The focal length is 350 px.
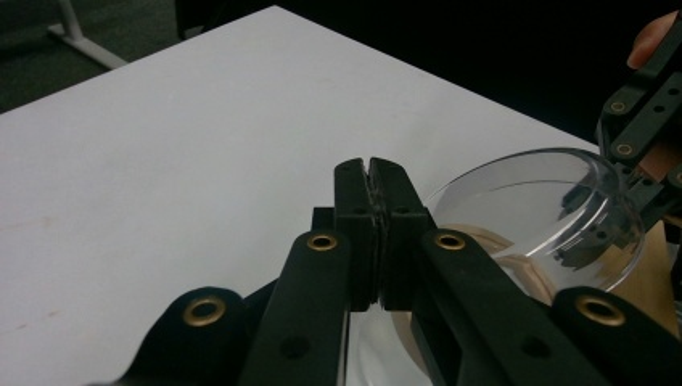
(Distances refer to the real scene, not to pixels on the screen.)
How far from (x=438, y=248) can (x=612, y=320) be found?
3.1cm

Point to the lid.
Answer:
(521, 200)

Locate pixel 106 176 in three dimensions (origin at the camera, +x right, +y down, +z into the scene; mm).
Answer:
(-180, -13, 268)

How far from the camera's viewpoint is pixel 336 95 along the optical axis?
39.6 centimetres

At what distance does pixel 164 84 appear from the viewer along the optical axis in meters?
0.358

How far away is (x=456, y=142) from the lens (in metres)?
0.377

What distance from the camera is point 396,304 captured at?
0.088 m

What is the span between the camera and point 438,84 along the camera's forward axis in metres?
0.450

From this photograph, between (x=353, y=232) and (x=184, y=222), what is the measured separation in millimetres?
207

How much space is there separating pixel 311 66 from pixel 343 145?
14.2 cm

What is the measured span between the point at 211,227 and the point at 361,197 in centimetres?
19.3

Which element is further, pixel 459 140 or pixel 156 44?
pixel 156 44

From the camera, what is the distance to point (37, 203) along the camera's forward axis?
0.241 meters

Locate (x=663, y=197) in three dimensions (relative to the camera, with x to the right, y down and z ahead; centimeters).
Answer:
(12.8, 0.2, 13.7)

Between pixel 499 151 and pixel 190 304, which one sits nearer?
pixel 190 304

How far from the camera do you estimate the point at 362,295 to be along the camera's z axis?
88 mm

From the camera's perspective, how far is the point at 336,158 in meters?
0.332

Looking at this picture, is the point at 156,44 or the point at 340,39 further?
the point at 156,44
